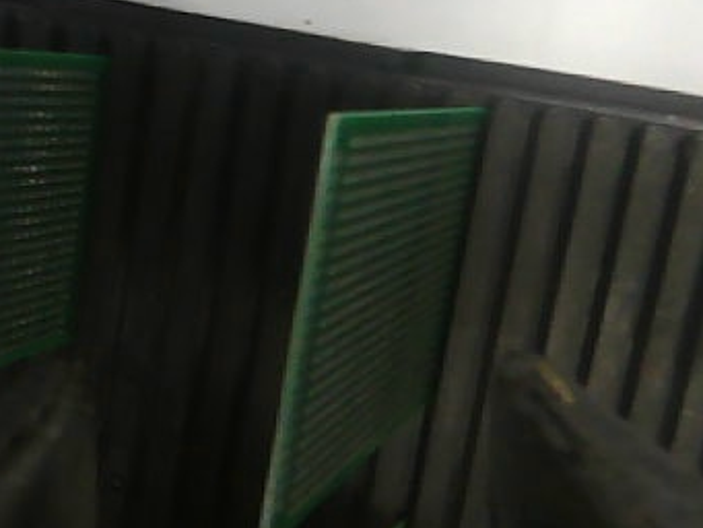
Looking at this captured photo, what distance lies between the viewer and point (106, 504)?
0.22 metres

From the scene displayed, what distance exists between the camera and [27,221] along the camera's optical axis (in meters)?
0.19

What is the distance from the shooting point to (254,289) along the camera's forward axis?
0.21m

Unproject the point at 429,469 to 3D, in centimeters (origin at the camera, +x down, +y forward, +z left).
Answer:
(4.2, 21.5, -1.6)

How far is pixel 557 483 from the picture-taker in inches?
3.92

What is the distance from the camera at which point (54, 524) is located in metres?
0.10

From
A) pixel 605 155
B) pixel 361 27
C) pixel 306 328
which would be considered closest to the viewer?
pixel 306 328

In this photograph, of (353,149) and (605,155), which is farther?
(605,155)

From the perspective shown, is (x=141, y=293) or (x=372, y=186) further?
(x=141, y=293)

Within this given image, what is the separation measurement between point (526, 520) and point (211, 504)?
12.3 centimetres

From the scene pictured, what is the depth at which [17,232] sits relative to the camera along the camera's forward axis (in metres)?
0.19

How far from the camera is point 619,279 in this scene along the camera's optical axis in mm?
205

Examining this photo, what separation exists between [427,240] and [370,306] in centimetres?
2.9

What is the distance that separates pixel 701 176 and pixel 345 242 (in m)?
0.09

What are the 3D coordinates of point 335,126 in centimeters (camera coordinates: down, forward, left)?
(-1.8, 13.0, 0.2)

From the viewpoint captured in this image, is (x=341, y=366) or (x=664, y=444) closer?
(x=341, y=366)

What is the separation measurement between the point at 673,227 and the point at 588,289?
0.065 feet

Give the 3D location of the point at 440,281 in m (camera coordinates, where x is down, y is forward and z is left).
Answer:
(0.003, 0.201, -0.017)

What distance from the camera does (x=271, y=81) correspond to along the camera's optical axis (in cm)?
20.1

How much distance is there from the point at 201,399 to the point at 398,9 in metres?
0.10

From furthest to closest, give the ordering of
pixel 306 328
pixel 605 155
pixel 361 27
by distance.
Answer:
pixel 361 27, pixel 605 155, pixel 306 328

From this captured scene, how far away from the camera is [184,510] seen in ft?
0.72

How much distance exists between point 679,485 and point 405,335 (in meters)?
0.10
